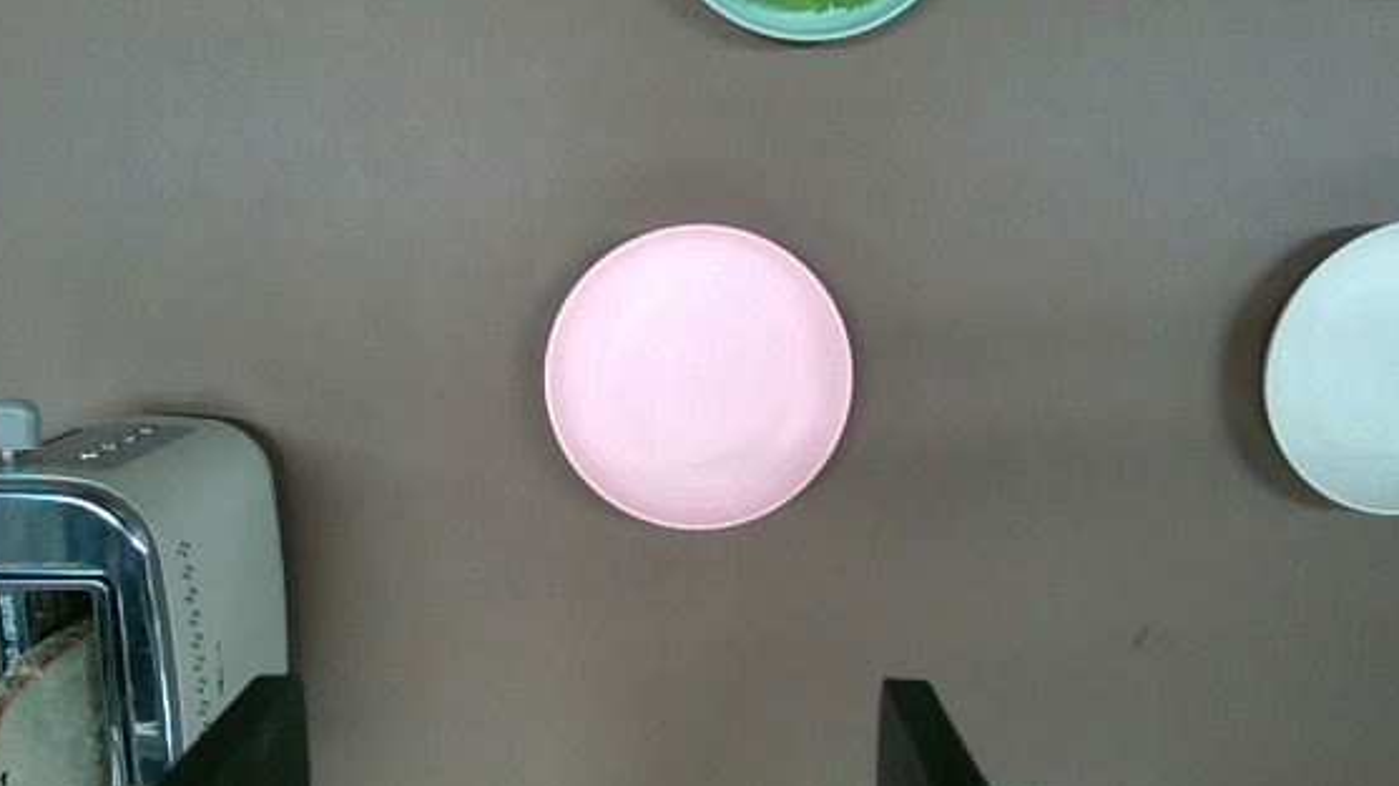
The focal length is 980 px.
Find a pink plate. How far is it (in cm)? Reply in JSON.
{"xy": [699, 360], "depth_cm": 64.8}
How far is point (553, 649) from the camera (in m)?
0.682
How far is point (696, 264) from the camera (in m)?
0.638
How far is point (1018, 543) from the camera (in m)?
0.673
